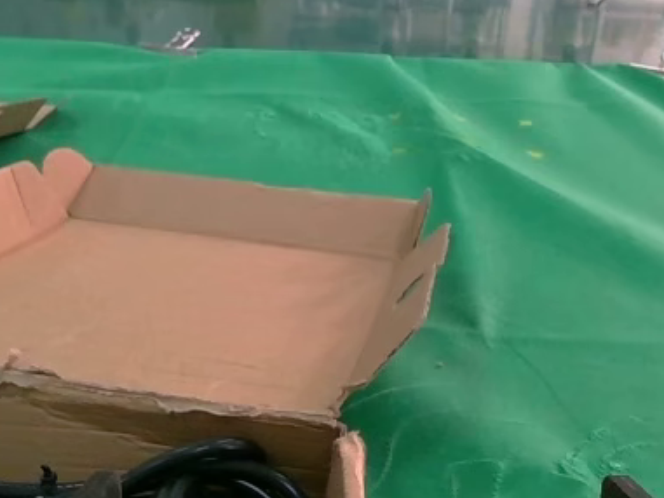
- The spot at (40, 267) and the spot at (250, 46): which is further from the camera?
A: the spot at (250, 46)
B: the spot at (40, 267)
- A: the spot at (250, 46)
- Of the two, the spot at (169, 174) and the spot at (436, 453), which is closest to the camera?
A: the spot at (169, 174)
B: the spot at (436, 453)
- B: the spot at (436, 453)
- Which sits in front relative to the camera, the spot at (248, 255) or the spot at (298, 21)?
A: the spot at (248, 255)
B: the spot at (298, 21)
- A: the spot at (248, 255)
- What distance separates the spot at (391, 117) from the camera?
A: 57 centimeters
B: 118 centimeters
C: 243 centimeters
D: 502 centimeters
- A: 57 centimeters
- Distance, the spot at (298, 21) to the spot at (391, 117)?
A: 34 centimeters
B: 250 centimeters
C: 67 centimeters
D: 129 centimeters
- B: 250 centimeters
